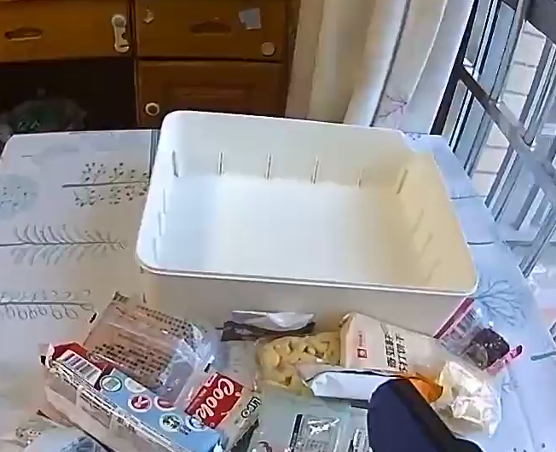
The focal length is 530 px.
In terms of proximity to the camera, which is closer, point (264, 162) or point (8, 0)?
point (264, 162)

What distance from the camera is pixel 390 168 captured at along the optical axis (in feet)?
2.175

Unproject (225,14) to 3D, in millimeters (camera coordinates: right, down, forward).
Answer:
(-96, -454, 1066)

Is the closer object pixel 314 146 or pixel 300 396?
pixel 300 396

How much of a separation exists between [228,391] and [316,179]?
32.6cm

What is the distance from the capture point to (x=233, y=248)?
1.872ft

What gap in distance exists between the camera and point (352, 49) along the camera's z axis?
71.4 centimetres

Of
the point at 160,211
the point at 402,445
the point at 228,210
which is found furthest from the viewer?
the point at 228,210

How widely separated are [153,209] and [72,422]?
21.9 cm

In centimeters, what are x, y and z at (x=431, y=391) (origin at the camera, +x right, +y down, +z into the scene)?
(13.7, 13.8, 42.4)

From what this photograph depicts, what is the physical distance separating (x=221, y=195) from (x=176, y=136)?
88 mm

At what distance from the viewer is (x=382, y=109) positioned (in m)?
0.755

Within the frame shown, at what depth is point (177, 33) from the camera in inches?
42.49

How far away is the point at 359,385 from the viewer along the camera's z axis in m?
0.397

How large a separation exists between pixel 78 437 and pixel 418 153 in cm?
49.6

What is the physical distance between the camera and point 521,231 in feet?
2.613

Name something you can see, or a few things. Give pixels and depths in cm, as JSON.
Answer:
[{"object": "white bin", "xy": [305, 210], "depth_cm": 63.1}, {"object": "blue Cookie pack", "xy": [147, 406], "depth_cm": 36.3}]

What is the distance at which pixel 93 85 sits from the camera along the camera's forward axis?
150.9cm
